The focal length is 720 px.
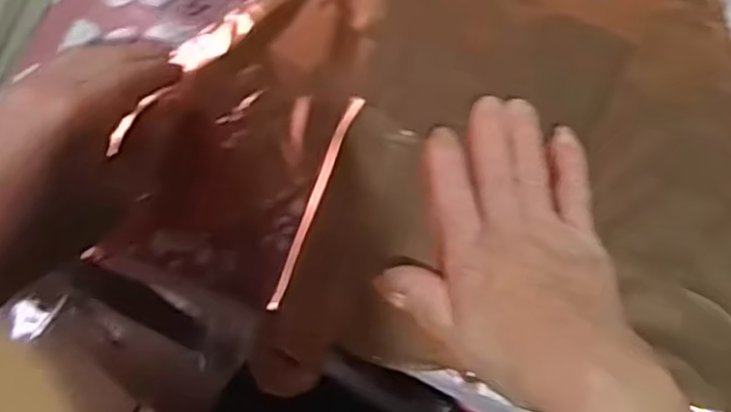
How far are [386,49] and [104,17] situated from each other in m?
0.178

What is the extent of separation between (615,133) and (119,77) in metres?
0.277

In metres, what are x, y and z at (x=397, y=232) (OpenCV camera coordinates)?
(0.018, 0.013, 0.404)

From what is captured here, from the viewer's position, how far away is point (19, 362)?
0.928 metres

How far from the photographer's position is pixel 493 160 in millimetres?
396

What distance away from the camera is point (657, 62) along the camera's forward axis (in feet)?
1.369

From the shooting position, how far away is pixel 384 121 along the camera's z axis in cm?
41.6

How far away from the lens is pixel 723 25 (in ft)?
1.395

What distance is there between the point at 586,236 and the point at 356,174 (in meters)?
0.130

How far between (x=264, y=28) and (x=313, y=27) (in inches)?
1.23

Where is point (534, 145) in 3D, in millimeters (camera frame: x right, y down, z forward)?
(96, -35, 401)

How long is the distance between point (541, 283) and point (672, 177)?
0.123 meters

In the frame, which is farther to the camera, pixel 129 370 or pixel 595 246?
pixel 129 370

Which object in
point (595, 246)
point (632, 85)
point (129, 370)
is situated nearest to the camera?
point (595, 246)

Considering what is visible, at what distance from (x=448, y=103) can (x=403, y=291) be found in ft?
0.382

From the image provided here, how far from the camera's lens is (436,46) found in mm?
423

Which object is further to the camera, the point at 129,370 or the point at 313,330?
the point at 129,370

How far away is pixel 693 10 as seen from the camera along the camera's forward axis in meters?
0.427

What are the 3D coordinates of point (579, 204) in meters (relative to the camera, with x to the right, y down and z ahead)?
(0.116, -0.002, 0.386)

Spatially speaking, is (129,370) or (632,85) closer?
(632,85)

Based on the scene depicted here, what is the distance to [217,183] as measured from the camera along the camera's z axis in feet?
1.368

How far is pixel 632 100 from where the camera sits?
41.7 centimetres

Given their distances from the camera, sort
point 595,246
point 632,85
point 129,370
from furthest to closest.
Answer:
point 129,370 > point 632,85 > point 595,246
